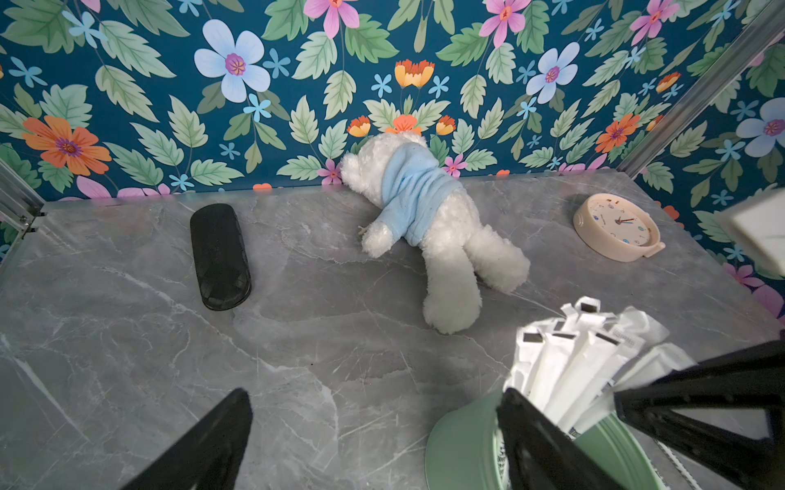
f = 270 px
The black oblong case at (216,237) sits 15 inches from the camera.
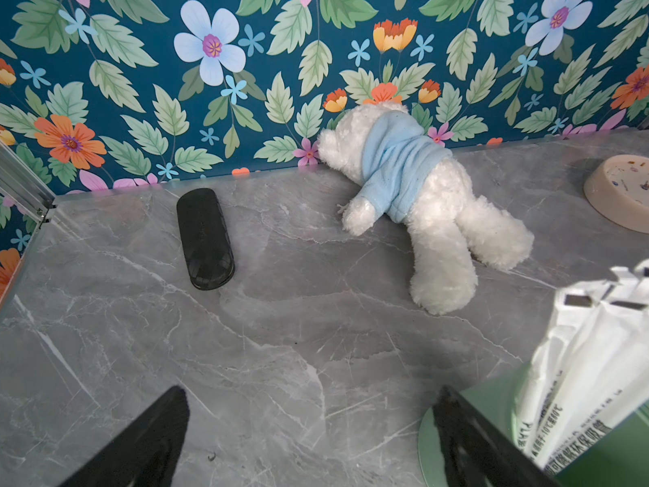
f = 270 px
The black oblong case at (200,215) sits 15 inches from the camera.
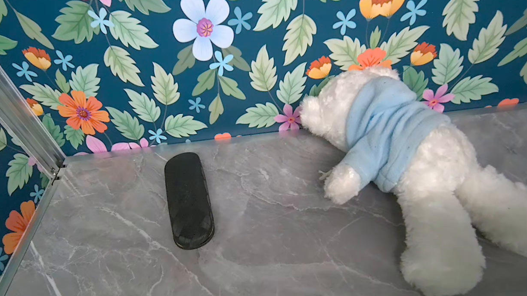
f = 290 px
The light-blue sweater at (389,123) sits 14 inches from the camera.
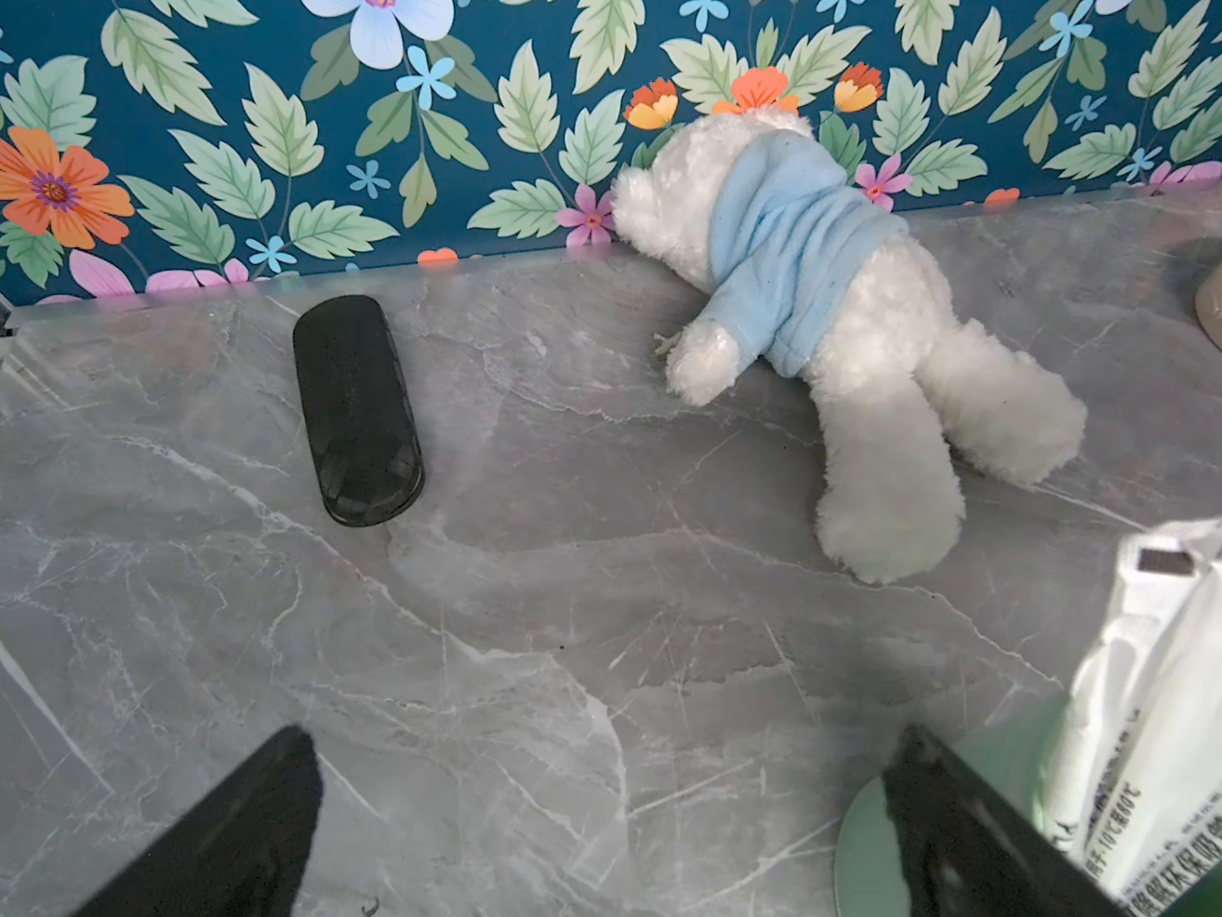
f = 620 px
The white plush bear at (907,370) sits 14 inches from the camera.
